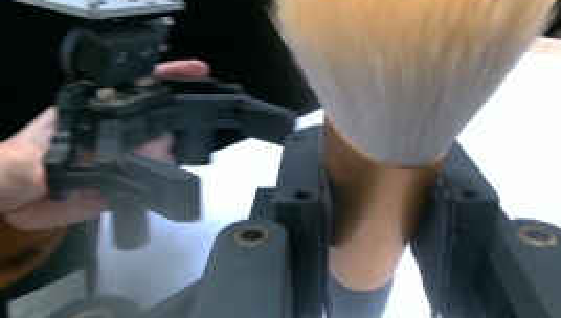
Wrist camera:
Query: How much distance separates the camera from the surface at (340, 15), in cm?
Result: 6 centimeters
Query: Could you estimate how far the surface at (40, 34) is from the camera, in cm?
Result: 105 centimeters
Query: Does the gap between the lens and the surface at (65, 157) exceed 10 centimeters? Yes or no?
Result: Yes
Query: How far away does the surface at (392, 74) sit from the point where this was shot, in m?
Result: 0.06 meters
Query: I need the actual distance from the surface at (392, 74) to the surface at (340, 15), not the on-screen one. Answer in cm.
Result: 1 centimeter
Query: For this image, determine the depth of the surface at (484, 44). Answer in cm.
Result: 6 centimeters
